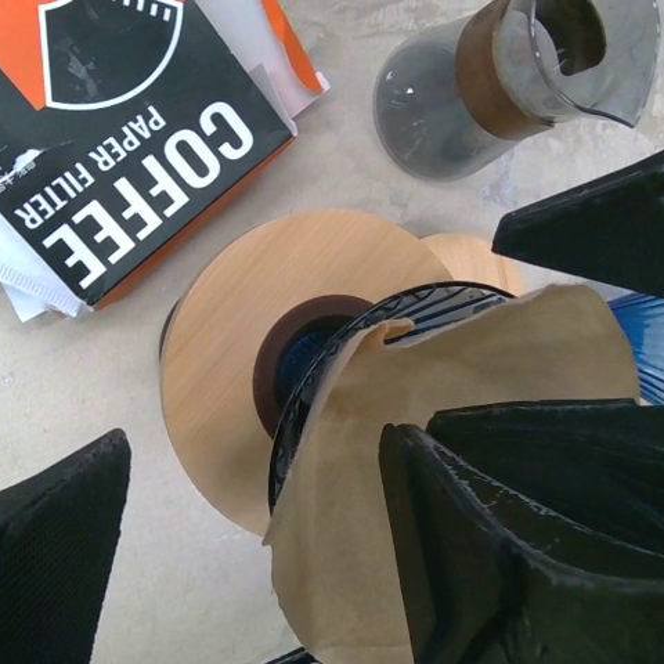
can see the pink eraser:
false
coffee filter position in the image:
(475,374)
